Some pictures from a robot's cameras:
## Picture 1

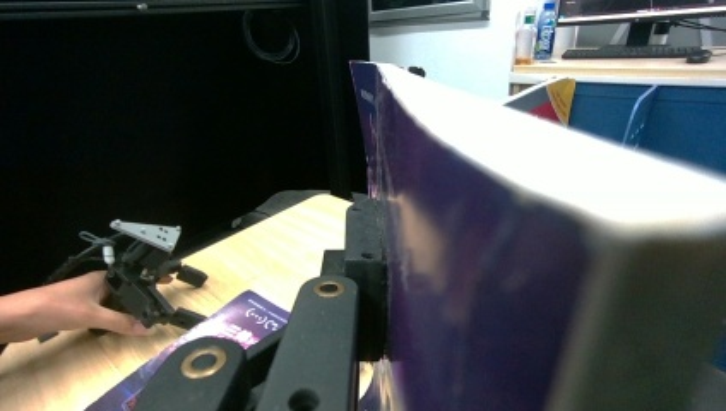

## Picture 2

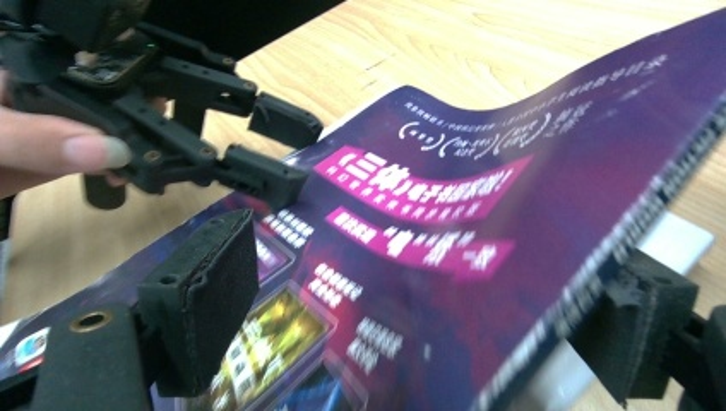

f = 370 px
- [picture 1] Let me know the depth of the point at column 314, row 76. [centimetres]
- Somewhere near 177.6 centimeters.
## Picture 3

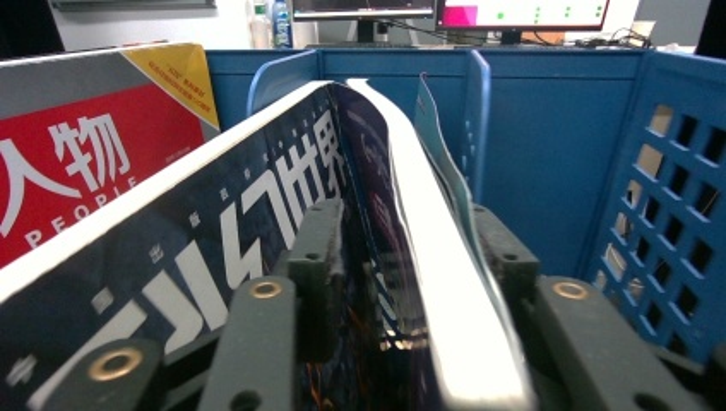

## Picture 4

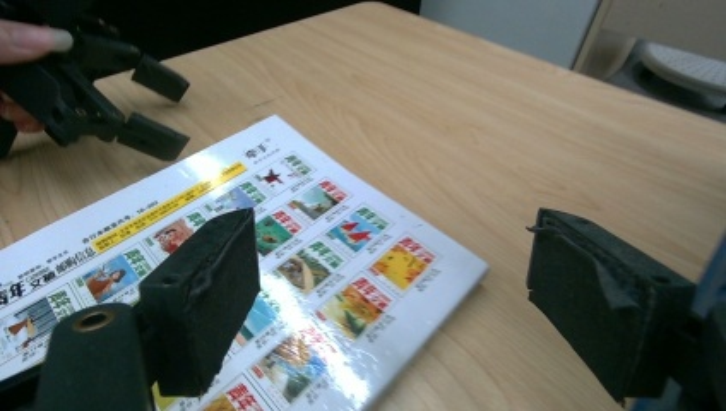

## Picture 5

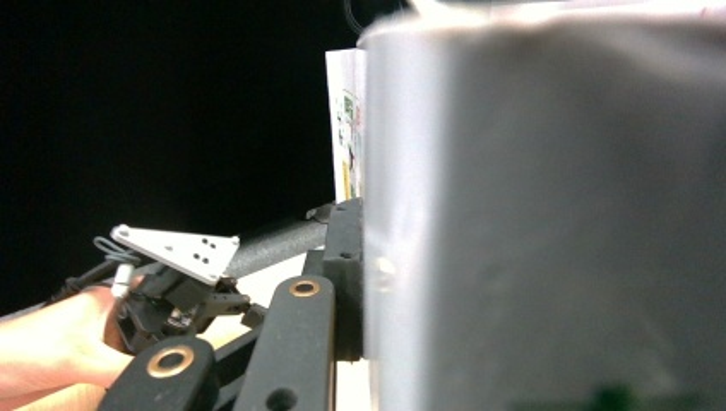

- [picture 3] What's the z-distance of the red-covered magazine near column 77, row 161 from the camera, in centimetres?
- The red-covered magazine near column 77, row 161 sits about 14.6 centimeters away.
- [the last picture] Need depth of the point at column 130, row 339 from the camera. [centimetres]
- The point at column 130, row 339 sits about 27.9 centimeters away.
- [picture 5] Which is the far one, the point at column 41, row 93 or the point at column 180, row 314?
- The point at column 41, row 93 is the more distant one.
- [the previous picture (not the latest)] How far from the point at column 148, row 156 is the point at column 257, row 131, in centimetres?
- Roughly 9.2 centimeters.
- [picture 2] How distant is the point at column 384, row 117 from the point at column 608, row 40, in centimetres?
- Straight line: 15.9 centimeters.
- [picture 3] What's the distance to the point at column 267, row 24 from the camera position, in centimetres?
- Close to 132.7 centimeters.
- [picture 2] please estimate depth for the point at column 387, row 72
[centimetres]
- Close to 29.1 centimeters.
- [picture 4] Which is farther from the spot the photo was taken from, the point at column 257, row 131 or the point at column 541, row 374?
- I think the point at column 257, row 131.
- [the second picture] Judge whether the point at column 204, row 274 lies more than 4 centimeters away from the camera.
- yes
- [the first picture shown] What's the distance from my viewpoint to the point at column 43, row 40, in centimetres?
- Looks like 106.7 centimeters.
